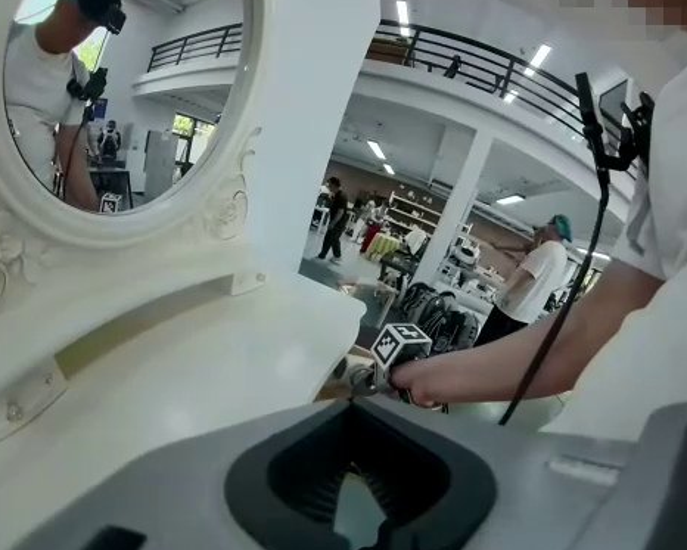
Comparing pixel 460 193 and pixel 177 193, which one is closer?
pixel 177 193

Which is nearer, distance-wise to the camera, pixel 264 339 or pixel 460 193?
pixel 264 339

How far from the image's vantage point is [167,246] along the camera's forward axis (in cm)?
40.6

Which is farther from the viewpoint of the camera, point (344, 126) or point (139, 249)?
point (344, 126)

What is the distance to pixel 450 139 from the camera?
306.3cm

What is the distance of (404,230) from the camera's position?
15.648 feet

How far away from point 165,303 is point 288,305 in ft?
1.005

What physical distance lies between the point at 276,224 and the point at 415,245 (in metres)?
3.314

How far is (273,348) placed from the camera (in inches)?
17.03

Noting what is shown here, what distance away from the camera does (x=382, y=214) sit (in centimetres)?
483.2

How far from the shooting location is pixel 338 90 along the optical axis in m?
0.836

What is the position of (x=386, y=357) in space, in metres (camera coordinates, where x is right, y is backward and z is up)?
(0.079, -0.380, -0.149)

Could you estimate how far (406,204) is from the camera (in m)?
4.738

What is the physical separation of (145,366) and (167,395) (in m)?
0.072

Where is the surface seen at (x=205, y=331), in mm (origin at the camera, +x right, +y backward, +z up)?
(-281, -400, -111)

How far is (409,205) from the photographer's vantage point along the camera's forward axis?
4.728 metres

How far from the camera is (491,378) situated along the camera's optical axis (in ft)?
0.893

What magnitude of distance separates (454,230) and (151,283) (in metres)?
2.942

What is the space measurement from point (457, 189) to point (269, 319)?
2.806 meters

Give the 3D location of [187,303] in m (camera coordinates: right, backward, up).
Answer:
(-0.359, -0.449, -0.060)

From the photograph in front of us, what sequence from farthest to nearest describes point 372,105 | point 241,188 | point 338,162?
point 338,162 → point 372,105 → point 241,188

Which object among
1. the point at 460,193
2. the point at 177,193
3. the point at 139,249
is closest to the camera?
the point at 139,249

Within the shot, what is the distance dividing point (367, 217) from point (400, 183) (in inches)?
41.81
